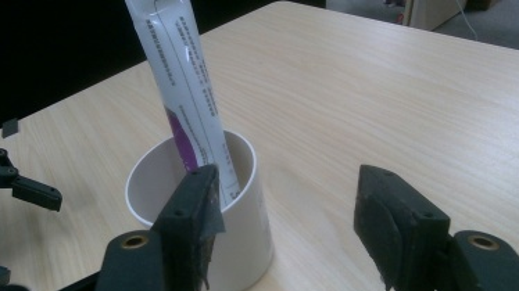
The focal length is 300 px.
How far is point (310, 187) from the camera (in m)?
0.271
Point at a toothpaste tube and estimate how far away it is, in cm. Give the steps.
Position in the image: (164, 18)
Endpoints: (164, 107), (211, 90)
Size in the image = √((211 - 164)² + (107 - 90)²) = 50 px
True size ≈ 2.7 cm
Distance from the camera = focal length × true size / size in the image = 300 × 2.7 / 50 = 16.2 cm
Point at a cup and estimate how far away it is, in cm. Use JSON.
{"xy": [243, 245], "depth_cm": 17.8}
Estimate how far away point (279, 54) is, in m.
0.453
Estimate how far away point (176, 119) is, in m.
0.167
